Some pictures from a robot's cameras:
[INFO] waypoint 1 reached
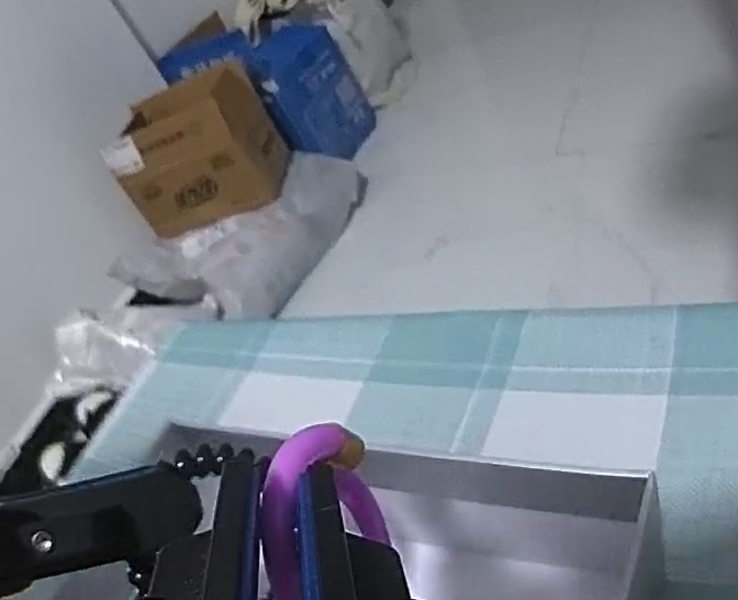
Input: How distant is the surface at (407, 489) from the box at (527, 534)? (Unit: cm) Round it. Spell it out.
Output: Four centimetres.
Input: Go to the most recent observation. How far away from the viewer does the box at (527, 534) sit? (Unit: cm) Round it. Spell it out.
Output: Twenty centimetres.
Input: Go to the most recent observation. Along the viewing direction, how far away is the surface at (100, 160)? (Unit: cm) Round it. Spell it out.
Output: One hundred twenty-one centimetres.
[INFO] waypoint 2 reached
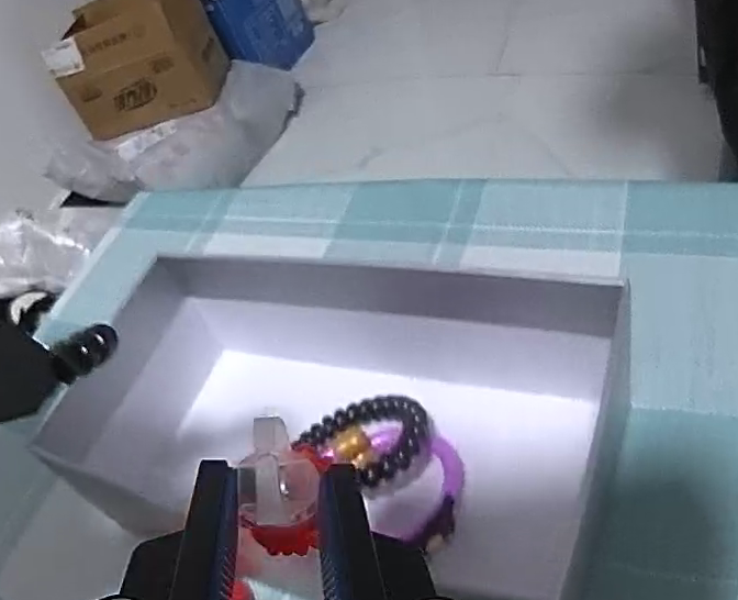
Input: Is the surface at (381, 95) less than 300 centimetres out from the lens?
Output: Yes.
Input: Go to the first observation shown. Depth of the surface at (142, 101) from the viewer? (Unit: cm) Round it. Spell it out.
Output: One hundred twenty-five centimetres.
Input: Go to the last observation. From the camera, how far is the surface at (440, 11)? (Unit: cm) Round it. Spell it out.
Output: One hundred forty-one centimetres.
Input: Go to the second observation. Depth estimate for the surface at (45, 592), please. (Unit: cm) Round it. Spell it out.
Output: Twenty-four centimetres.
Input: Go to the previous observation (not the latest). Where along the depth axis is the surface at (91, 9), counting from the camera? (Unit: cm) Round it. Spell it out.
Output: One hundred nineteen centimetres.
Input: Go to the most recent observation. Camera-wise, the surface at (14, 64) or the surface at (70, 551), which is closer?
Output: The surface at (70, 551).
